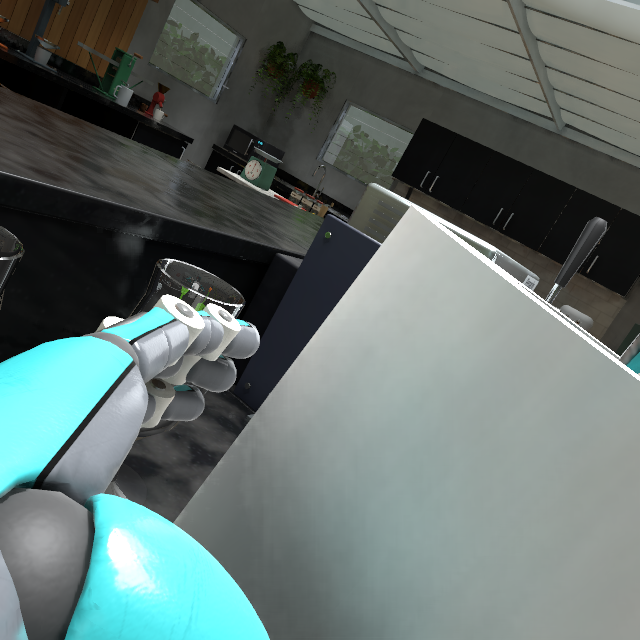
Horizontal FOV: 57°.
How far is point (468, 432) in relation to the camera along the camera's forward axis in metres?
0.073

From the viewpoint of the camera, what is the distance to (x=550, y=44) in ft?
12.544

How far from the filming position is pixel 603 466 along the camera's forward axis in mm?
66

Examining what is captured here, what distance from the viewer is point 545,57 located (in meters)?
4.052

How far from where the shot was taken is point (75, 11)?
461.0 cm

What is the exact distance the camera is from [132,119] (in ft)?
16.059

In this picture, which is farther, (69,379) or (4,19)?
(4,19)

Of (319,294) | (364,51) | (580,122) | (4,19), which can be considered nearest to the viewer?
(319,294)

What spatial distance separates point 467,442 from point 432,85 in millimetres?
6469

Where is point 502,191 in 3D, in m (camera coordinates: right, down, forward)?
(1.634, -1.151, 5.270)

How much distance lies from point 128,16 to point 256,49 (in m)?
1.614

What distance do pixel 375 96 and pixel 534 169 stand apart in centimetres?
201.7

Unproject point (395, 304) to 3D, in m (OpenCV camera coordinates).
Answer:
(0.011, -0.002, 0.087)

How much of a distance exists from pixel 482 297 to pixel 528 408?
0.015 metres

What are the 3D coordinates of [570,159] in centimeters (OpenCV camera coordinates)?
(226.3, -145.0, 531.6)

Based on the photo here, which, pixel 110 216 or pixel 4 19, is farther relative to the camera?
pixel 4 19

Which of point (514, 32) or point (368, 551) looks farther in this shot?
point (514, 32)

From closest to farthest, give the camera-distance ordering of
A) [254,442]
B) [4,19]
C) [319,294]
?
1. [254,442]
2. [319,294]
3. [4,19]

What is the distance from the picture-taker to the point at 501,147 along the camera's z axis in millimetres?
5617

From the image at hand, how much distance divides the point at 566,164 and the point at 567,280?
201.03 inches

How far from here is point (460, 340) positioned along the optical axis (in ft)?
0.248

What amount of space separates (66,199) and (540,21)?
12.652ft

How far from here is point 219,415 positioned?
62.0 centimetres
